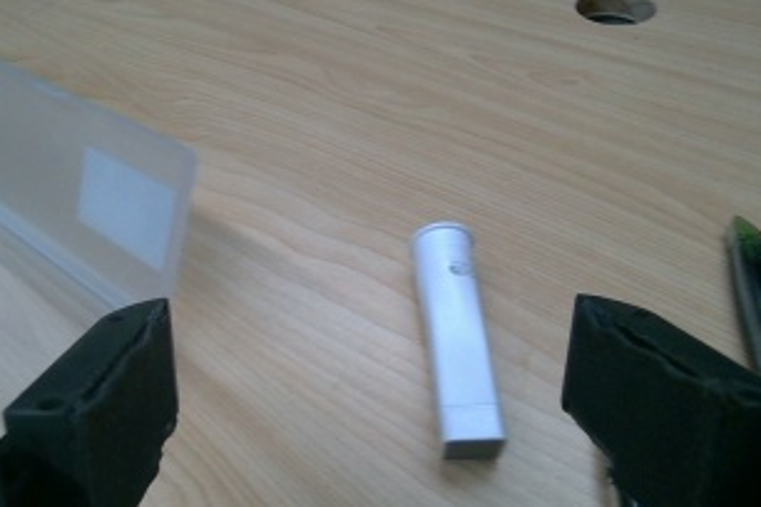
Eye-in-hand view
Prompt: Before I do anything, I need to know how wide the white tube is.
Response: Probably around 19 millimeters.

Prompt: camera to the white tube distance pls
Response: About 174 millimeters from the camera.

